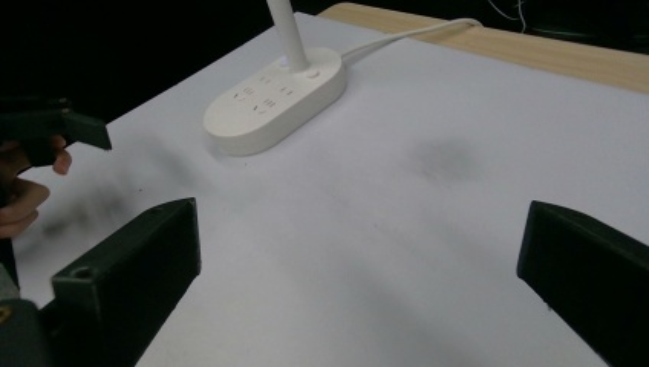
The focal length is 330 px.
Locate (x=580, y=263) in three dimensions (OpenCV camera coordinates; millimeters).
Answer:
(56, 18, 72)

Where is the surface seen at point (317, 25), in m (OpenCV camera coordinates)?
(-0.010, -0.255, 0.535)

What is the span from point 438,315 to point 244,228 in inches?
6.71

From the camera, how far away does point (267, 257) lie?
0.871 ft

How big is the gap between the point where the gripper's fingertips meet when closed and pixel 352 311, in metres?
0.134

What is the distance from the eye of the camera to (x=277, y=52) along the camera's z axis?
0.502 metres

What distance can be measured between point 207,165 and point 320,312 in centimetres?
21.3

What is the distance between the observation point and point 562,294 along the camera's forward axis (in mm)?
77

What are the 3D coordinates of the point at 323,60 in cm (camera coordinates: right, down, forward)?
(0.0, -14.5, 39.1)

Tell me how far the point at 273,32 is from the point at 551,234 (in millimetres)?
561

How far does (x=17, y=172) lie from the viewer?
0.309 meters

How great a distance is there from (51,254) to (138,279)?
0.356 metres

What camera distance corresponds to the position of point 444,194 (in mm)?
262

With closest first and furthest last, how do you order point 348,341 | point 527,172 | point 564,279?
point 564,279, point 348,341, point 527,172

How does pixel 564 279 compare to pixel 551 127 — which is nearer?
pixel 564 279

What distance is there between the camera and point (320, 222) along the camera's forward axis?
0.903 feet

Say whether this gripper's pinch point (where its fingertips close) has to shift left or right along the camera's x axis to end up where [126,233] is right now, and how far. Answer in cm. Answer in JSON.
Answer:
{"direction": "left", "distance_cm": 5.2}

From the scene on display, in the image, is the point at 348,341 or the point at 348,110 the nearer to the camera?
the point at 348,341

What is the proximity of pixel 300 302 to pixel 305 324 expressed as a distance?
1.7cm

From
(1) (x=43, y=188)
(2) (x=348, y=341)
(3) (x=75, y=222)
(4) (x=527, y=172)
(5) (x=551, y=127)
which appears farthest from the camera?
(3) (x=75, y=222)

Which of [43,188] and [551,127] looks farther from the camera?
[43,188]

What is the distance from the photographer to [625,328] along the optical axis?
6.4 cm

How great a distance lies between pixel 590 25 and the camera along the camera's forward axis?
141.7 centimetres

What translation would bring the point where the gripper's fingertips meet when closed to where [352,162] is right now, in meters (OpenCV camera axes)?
(0.018, -0.026, 0.199)

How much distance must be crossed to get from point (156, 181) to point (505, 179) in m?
0.343

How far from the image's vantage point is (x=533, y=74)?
0.329 meters

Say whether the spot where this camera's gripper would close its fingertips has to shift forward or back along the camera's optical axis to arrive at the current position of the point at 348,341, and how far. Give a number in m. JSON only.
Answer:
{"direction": "forward", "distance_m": 0.096}
